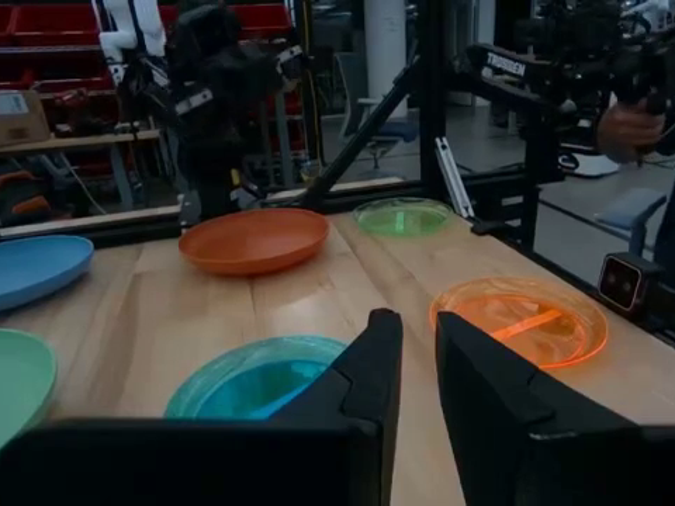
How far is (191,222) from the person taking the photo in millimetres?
723

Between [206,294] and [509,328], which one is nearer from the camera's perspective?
[509,328]

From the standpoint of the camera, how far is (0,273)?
61.3cm

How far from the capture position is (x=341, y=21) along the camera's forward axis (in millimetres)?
4851

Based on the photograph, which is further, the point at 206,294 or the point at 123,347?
the point at 206,294

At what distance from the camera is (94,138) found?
2.548 m

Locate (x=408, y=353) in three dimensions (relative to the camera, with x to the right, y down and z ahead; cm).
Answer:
(6.4, 9.0, 40.3)

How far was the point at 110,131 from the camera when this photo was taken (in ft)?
8.761

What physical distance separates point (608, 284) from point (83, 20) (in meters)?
4.413

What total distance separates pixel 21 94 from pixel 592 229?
345.7 centimetres

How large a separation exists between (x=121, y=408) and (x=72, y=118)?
271.5 centimetres

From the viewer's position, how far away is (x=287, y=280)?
1.834 ft

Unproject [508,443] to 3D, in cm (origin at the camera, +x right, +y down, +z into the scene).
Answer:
(2.4, 2.7, 6.1)

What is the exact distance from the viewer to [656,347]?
373 millimetres

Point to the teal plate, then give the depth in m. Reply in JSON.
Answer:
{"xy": [262, 378], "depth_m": 0.388}

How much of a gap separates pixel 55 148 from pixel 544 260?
2588 millimetres

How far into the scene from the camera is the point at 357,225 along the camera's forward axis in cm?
71.9

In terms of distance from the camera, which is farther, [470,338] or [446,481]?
[446,481]
